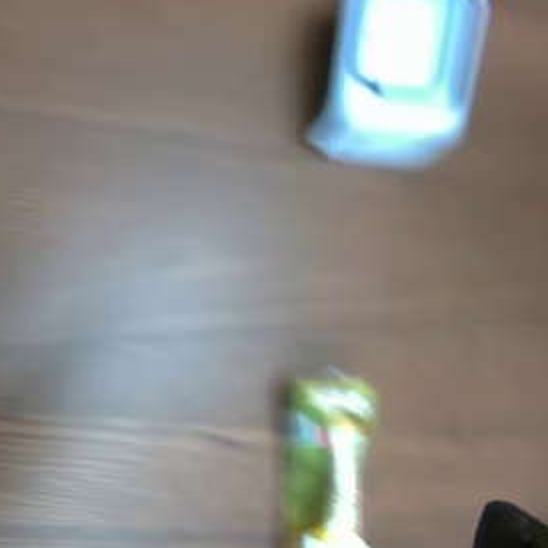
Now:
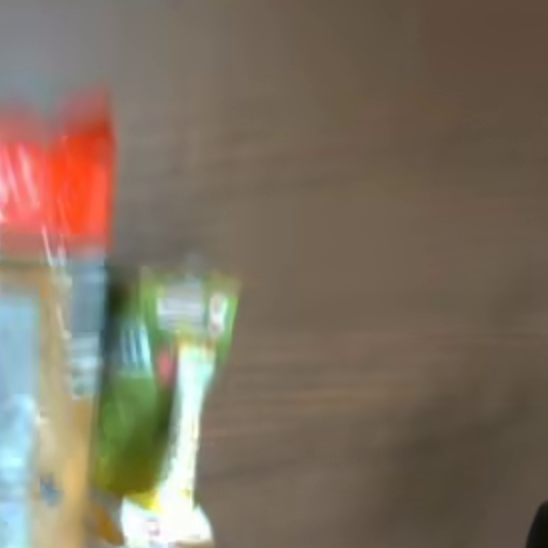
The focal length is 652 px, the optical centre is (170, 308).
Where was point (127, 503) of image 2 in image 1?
[306, 536]
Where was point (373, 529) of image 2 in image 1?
out of view
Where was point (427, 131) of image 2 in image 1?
out of view
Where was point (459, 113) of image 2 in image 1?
out of view
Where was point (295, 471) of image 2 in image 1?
out of view
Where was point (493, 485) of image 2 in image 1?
out of view
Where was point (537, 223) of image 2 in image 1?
out of view
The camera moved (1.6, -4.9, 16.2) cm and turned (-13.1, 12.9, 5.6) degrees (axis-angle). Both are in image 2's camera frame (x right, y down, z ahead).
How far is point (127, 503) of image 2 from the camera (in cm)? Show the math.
In image 1: (306, 536)
Lens distortion: small
Without the rotation = (306, 536) rotated by (13.1, -12.9, -5.6) degrees = (167, 369)
Shift in y = 369 - 503 = -134 px
Pixels from centre = 369 - 308 = 61 px
Depth = (focal length * move down - pixels from centre * move ahead) / shift = (652 * (-4.9) - 61 * 16.2) / (-134) = (-3194.8 - 988.2) / (-134) = -4183 / (-134) = 31.2 cm
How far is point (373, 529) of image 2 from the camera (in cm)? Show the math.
In image 1: out of view, so can't triangulate
Depth by eye ~ 43.0 cm
